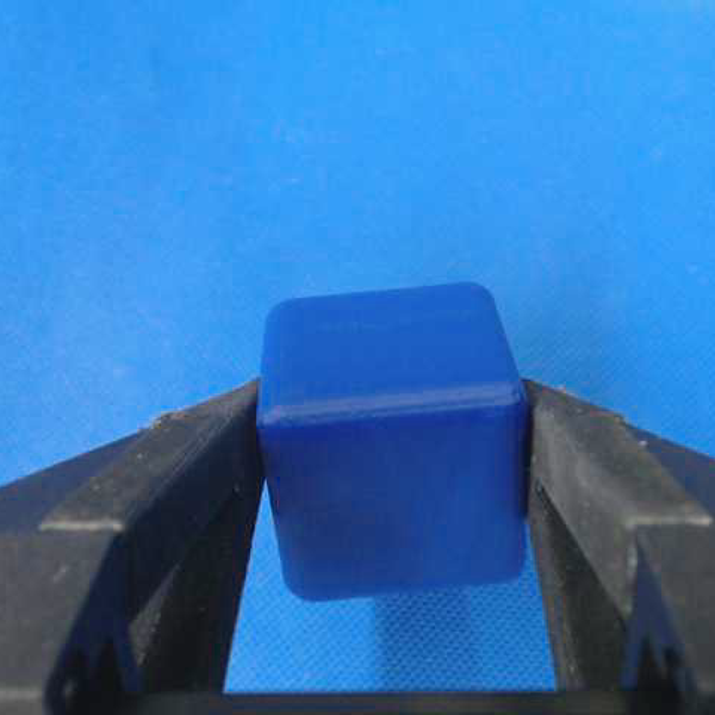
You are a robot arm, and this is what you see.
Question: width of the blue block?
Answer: 3.6 centimeters

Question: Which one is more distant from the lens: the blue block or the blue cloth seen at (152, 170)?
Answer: the blue cloth

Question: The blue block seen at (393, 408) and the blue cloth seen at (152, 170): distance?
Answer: 11.9 centimeters

